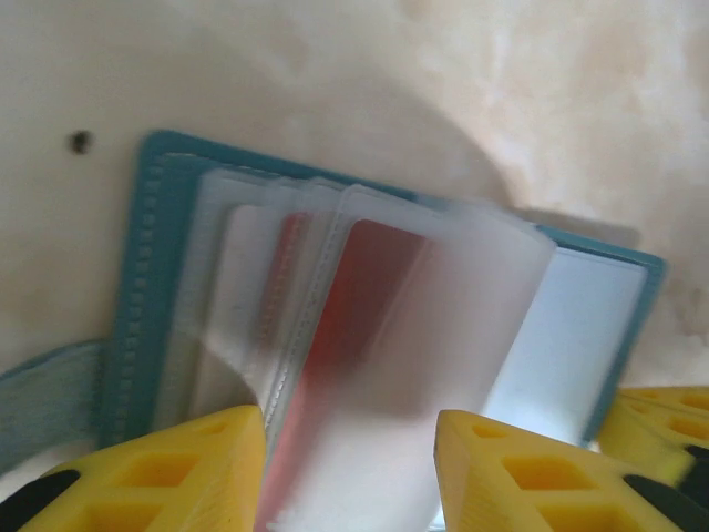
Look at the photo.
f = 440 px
Moving straight along its axis, the tool tip reaches the level of the pale frosted sleeve near <465, 311> after 2.6 cm.
Moving straight along its axis, the tool tip reaches the level of the red credit card near <371, 278> after 1.9 cm.
The in-plane displacement between the gripper axis and the red credit card near <371, 278> amounts to 0.5 cm to the right and 2.6 cm up.
